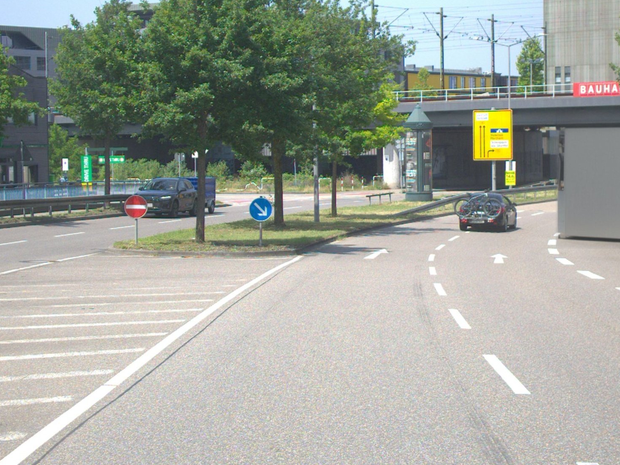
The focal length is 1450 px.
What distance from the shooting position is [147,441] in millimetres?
8975

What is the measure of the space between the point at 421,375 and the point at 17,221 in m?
38.5

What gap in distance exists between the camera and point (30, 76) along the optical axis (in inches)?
2041

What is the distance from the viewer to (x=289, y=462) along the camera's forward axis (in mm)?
8440

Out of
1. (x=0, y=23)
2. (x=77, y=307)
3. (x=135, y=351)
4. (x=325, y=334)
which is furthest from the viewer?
(x=0, y=23)

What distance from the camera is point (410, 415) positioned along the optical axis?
1048cm

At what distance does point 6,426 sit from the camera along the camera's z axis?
9.59 metres

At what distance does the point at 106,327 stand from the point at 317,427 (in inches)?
290

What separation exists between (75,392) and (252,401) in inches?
56.7

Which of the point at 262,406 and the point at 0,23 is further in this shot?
the point at 0,23

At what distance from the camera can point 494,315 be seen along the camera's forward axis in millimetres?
19675

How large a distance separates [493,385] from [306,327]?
5.33 meters

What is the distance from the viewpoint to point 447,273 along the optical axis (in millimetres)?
29791

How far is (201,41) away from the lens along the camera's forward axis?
3621 centimetres

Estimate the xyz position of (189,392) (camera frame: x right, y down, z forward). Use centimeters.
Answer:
(-95, 125, 1145)

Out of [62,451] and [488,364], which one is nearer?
[62,451]

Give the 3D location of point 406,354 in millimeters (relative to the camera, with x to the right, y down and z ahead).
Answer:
(973, 1216, 14549)

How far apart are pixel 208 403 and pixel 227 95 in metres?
27.4

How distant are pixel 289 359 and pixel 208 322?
391cm

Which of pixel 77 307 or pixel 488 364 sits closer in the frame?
pixel 488 364

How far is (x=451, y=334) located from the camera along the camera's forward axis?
16933 millimetres

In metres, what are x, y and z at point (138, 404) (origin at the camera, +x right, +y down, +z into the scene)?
(-1.26, 1.26, 10.72)

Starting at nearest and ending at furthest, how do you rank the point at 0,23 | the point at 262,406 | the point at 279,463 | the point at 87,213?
1. the point at 279,463
2. the point at 262,406
3. the point at 0,23
4. the point at 87,213
